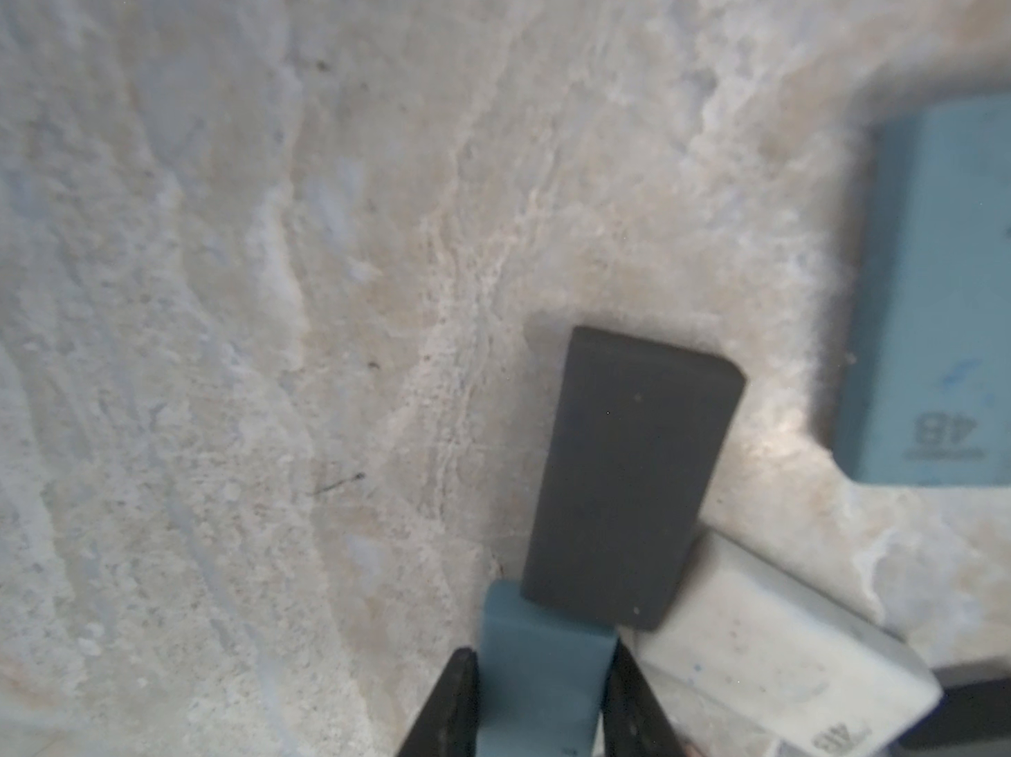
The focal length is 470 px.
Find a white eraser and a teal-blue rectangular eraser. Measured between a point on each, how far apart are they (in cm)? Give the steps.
White eraser: pixel (766, 646), depth ≈ 7.7 cm
Teal-blue rectangular eraser: pixel (1010, 180), depth ≈ 5.0 cm
Gap across the image ≈ 6.2 cm
Depth gap = 7.7 - 5.0 = 2.7 cm
Total distance = sqrt(gap across the image^2 + depth gap^2) = sqrt(6.2^2 + 2.7^2) = 6.8 cm
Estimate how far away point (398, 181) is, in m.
0.07
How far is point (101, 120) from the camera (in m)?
0.07
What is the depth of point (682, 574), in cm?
8.0
